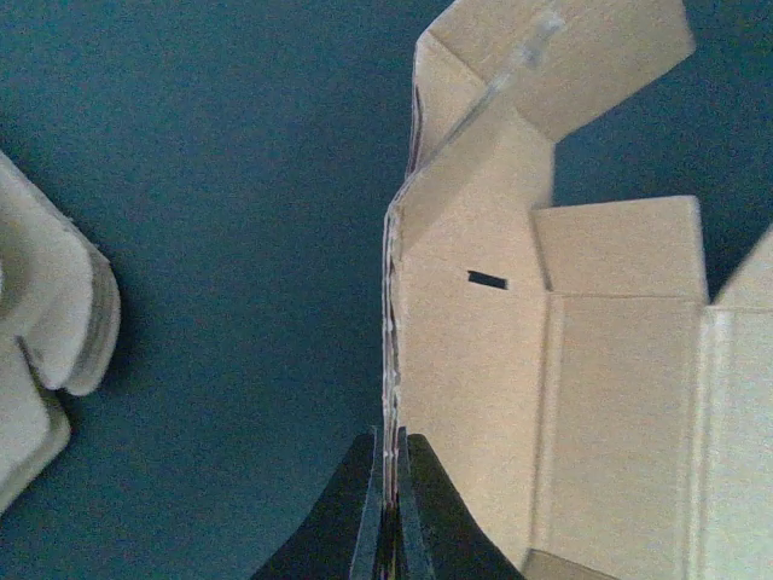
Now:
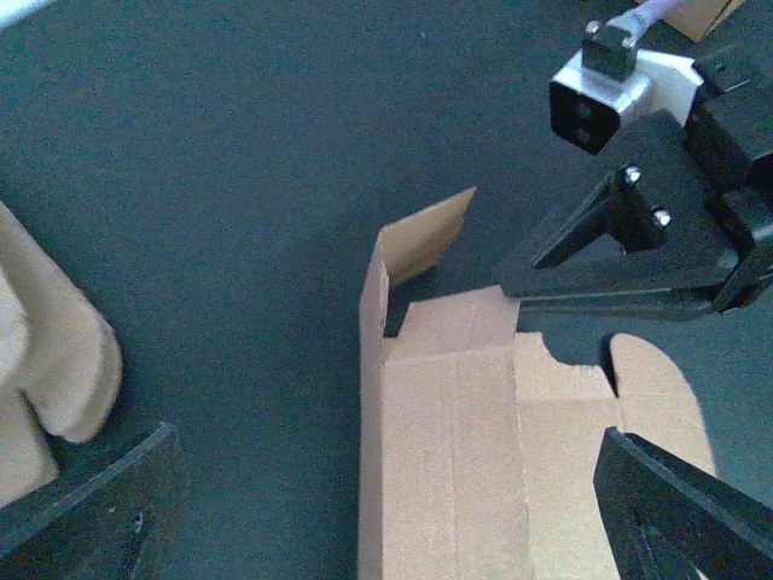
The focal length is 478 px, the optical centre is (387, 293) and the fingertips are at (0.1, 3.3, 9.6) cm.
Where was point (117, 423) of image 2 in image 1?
[128, 372]
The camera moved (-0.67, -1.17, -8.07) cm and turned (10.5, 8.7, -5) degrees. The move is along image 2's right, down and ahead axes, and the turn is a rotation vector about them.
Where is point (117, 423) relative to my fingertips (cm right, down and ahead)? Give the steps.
In image 1: (128, 372)
Lens distortion: small
Corrected for the turn = (128, 372) rotated by (-10.5, -8.7, 5) degrees = (-2, 449)
Parallax in x = -2 - 117 = -119 px
Pixels from centre = -2 - 387 = -389 px
Depth = (focal length * move right - pixels from centre * move ahead) / parallax = (478 * (-0.67) - (-389) * (-8.07)) / (-119) = (-320.26 - 3139.23) / (-119) = -3459.49 / (-119) = 29.1 cm
Right of the camera ~ -16.7 cm
Down from the camera ~ 8.0 cm
Offset = (right, down, depth) - fingertips = (-16.7, 8.0, 29.1) - (0.1, 3.3, 9.6) = (-16.8, 4.7, 19.5) cm
Between the fingers? no
